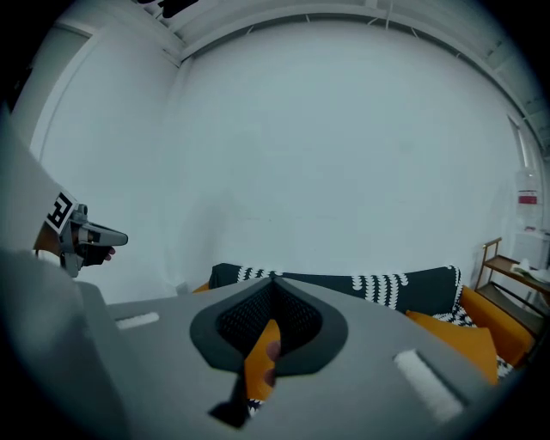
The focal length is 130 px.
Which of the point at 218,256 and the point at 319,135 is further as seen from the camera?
the point at 218,256

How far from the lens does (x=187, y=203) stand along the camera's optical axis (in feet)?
2.601

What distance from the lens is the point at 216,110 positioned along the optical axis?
2.252 ft

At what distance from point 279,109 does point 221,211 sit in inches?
25.94

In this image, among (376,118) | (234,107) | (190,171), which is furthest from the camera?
(190,171)

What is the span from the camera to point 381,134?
0.465 m

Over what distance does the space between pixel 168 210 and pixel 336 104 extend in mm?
1314

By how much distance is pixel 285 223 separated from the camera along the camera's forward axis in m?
0.631

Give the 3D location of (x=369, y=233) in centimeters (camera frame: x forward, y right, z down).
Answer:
(52.6, 43.4, 8.0)

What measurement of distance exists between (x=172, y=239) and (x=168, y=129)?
3.113ft

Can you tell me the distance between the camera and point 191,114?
2.439 feet

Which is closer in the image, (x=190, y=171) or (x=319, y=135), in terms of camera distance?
(x=319, y=135)

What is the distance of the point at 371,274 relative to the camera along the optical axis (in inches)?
20.80

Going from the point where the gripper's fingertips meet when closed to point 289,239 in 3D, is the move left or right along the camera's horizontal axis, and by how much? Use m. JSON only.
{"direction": "right", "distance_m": 0.070}

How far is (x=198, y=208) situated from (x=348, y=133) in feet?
3.097

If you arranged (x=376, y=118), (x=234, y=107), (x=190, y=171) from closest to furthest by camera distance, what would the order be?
1. (x=376, y=118)
2. (x=234, y=107)
3. (x=190, y=171)

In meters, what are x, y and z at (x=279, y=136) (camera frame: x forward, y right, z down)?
(0.600, 0.017, -0.406)

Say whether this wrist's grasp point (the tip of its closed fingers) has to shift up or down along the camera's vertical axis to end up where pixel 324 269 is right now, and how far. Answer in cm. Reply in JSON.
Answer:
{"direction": "down", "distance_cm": 20.9}

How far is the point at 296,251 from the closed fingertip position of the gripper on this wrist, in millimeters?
543

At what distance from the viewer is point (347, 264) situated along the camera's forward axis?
0.562m

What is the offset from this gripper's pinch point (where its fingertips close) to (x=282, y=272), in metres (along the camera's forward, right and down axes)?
(0.534, 0.038, 0.240)

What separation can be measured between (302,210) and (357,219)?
0.850 feet

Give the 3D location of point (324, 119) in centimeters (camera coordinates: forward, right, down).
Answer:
(53.4, 23.6, -47.4)

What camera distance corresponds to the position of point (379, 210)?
0.506 metres

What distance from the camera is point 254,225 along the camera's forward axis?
2.218 feet

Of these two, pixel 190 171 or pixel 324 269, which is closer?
pixel 324 269

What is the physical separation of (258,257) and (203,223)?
41.7 centimetres
